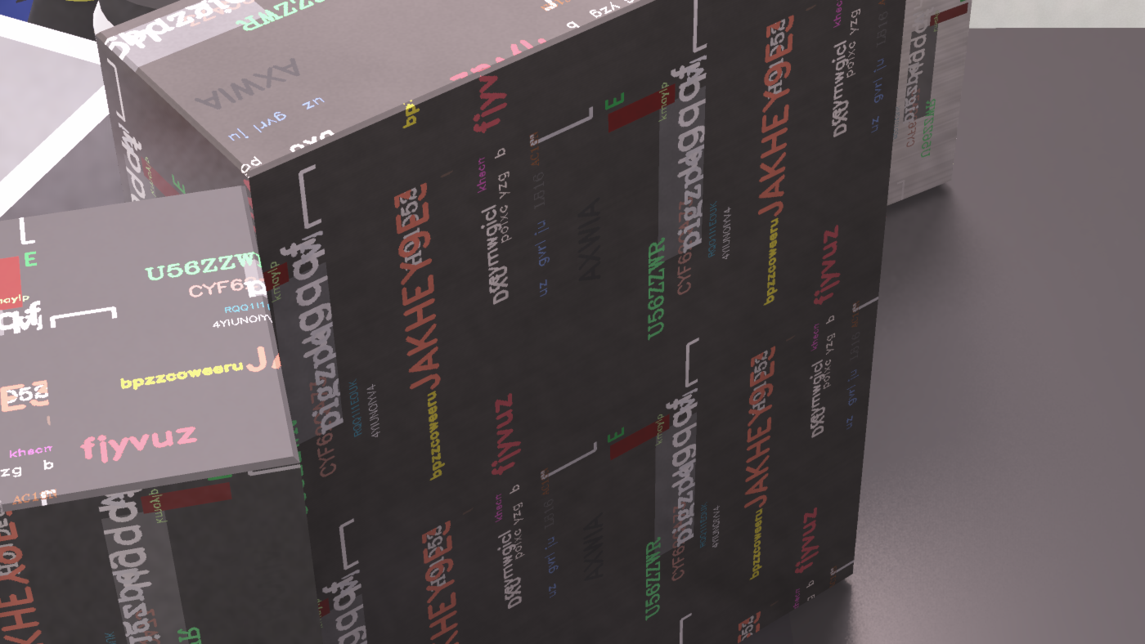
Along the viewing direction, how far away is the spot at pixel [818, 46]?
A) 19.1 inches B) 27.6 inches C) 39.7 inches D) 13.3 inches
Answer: A
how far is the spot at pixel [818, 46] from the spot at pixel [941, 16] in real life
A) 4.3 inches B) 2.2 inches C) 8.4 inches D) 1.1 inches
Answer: C
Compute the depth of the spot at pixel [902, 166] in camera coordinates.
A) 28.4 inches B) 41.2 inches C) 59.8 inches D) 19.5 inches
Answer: A
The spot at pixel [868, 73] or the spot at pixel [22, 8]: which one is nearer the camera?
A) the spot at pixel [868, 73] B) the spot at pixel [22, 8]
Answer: A
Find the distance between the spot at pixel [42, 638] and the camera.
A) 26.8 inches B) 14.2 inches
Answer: B
